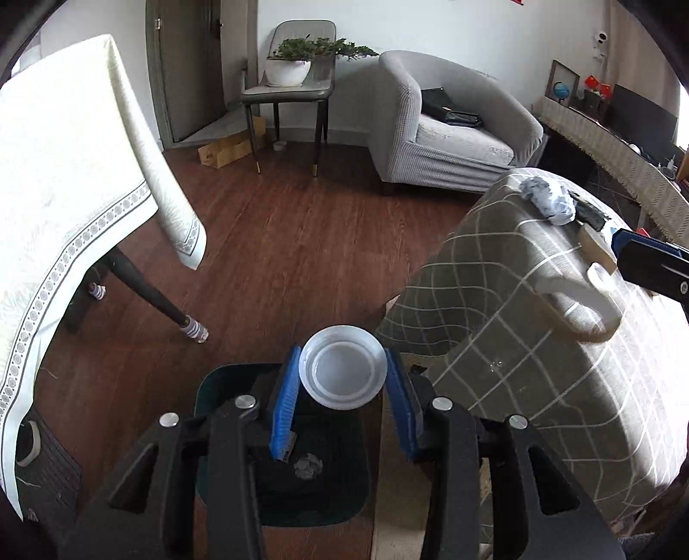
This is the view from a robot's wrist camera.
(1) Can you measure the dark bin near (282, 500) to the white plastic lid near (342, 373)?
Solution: roughly 20.3 in
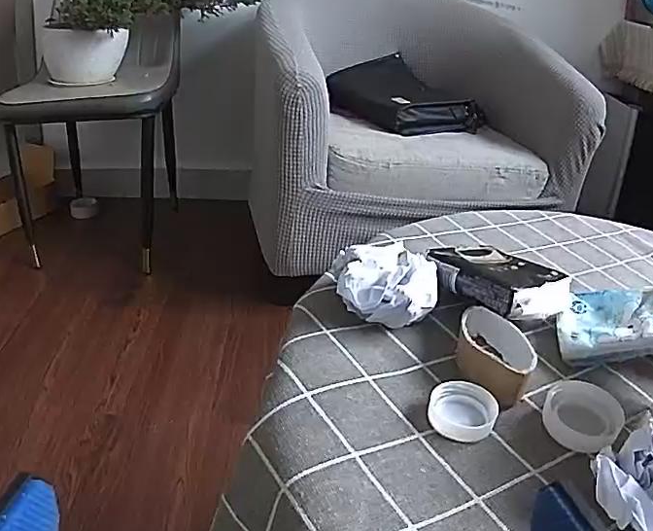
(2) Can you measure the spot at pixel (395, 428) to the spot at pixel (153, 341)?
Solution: roughly 38.5 in
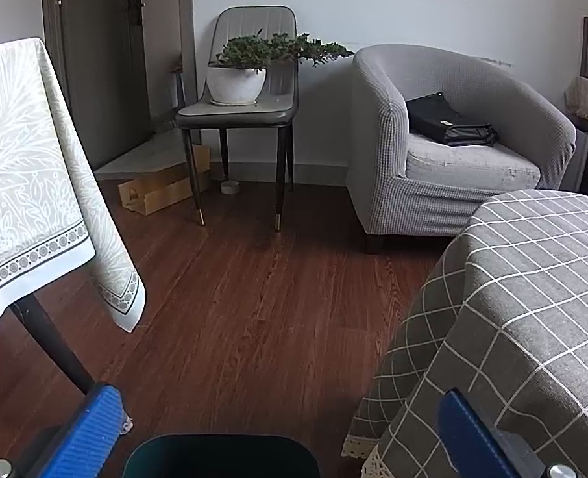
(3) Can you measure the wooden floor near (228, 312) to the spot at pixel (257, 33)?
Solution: roughly 43.1 in
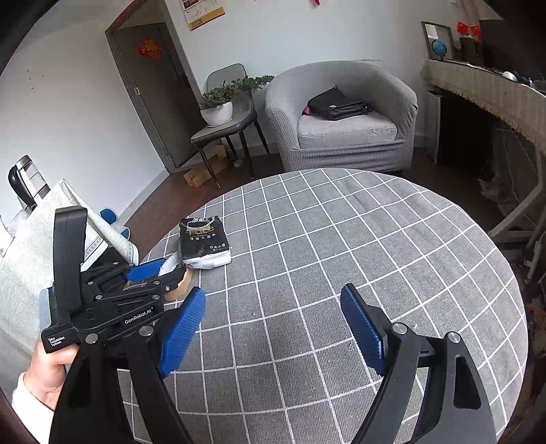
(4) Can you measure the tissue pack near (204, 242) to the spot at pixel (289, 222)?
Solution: roughly 4.0 in
